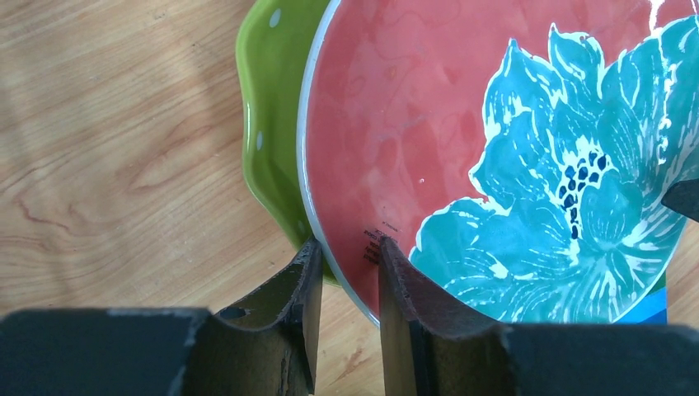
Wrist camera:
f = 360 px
[INFO] nearer item, the red flower plate seen at (x=396, y=124) vs the surface at (x=239, y=164): red flower plate seen at (x=396, y=124)
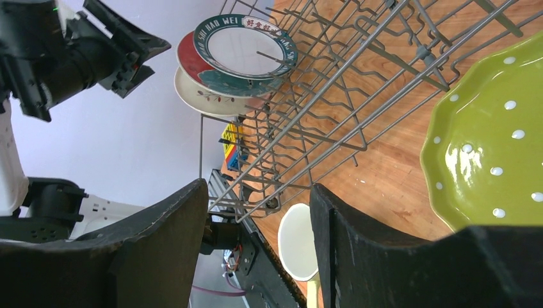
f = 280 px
[INFO] nearer item, the pale yellow mug seen at (x=298, y=240) vs the scalloped green plate seen at (x=494, y=142): scalloped green plate
